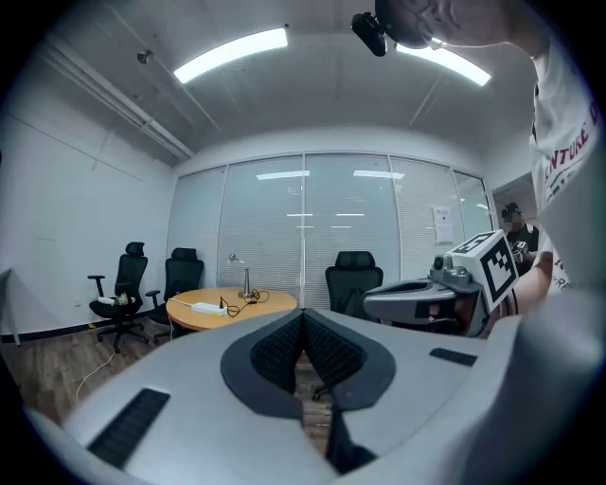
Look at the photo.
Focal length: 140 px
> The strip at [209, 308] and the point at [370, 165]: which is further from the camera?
The farther one is the point at [370, 165].
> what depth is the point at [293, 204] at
Around 1.59 m.
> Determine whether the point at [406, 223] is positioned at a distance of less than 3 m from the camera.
Yes.
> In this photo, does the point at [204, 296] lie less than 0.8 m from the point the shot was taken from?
No.
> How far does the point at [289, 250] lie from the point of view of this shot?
About 1.54 m.
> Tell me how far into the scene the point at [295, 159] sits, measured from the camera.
That's 1.65 m.
